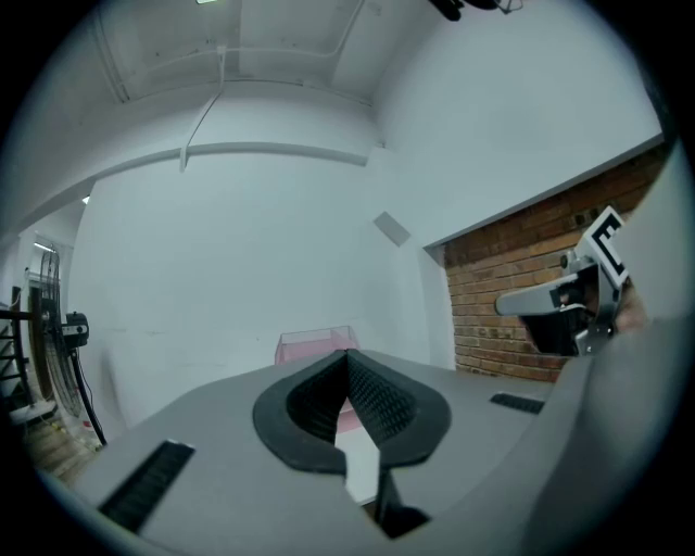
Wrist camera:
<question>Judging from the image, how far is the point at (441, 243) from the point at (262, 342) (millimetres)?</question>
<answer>1017 mm</answer>
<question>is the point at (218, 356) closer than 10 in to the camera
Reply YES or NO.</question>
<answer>NO</answer>
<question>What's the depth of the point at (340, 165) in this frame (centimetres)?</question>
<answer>98 cm</answer>
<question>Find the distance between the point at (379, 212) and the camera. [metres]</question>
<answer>0.94 m</answer>
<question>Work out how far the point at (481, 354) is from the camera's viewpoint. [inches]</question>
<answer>25 in</answer>
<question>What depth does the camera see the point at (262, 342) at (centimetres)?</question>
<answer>65 cm</answer>
